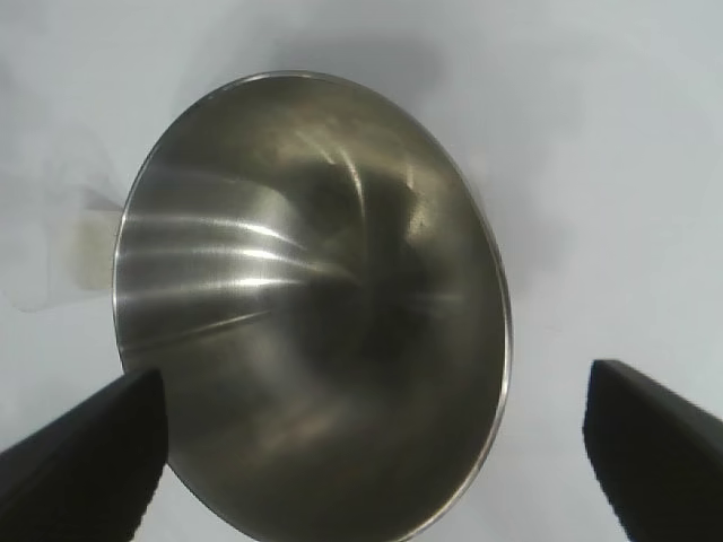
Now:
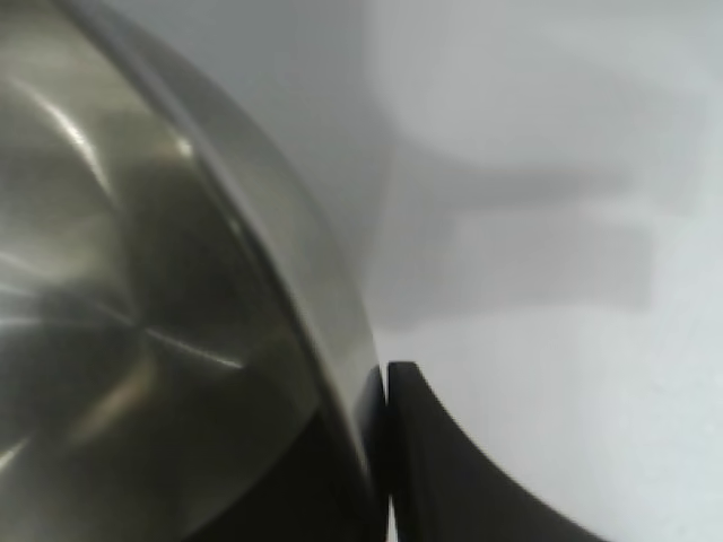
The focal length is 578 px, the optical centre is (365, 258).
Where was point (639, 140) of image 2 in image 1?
[485, 200]
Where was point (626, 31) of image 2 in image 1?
[467, 153]
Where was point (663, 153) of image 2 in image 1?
[497, 204]
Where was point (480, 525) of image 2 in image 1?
on the gripper
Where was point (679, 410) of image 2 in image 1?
[538, 331]
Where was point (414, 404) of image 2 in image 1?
on the gripper
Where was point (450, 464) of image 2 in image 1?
on the gripper
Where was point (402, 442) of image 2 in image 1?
on the gripper
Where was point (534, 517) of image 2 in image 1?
on the gripper
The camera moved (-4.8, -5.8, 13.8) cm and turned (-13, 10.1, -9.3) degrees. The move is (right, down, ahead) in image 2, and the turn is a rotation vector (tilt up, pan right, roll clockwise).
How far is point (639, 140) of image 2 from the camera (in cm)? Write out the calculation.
Match in image 1: (485, 200)
Lens distortion: small
Without the rotation = (485, 200) rotated by (13, -10.1, 9.3) degrees = (403, 78)
Disparity in x = 403 - 639 = -236 px
Pixels from centre = 403 - 365 = 38 px
Depth = (focal length * move right - pixels from centre * move ahead) / disparity = (578 * (-4.8) - 38 * 13.8) / (-236) = (-2774.4 - 524.4) / (-236) = -3298.8 / (-236) = 14.0 cm
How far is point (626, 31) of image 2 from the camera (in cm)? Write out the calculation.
Match in image 1: (467, 153)
Lens distortion: small
Without the rotation = (467, 153) rotated by (13, -10.1, 9.3) degrees = (395, 24)
Disparity in x = 395 - 626 = -231 px
Pixels from centre = 395 - 365 = 30 px
Depth = (focal length * move right - pixels from centre * move ahead) / disparity = (578 * (-4.8) - 30 * 13.8) / (-231) = (-2774.4 - 414) / (-231) = -3188.4 / (-231) = 13.8 cm
